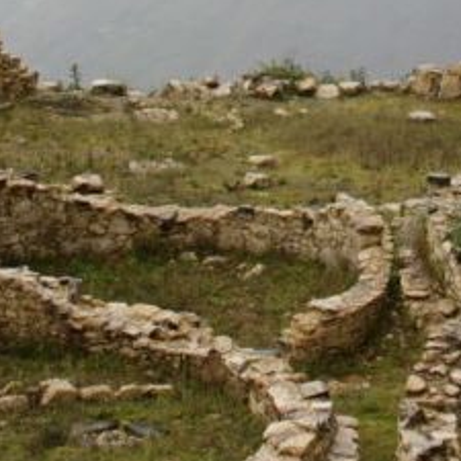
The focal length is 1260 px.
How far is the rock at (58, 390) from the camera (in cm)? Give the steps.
Edge pixels: (39, 396), (78, 388)
Physical span ≈ 29.4 cm
Span in the image = √((78 − 39)² + (396 − 388)²) = 40 px
Distance from the camera = focal length × physical span ÷ span in the image = 1260 × 29.4 ÷ 40 = 926.1 cm
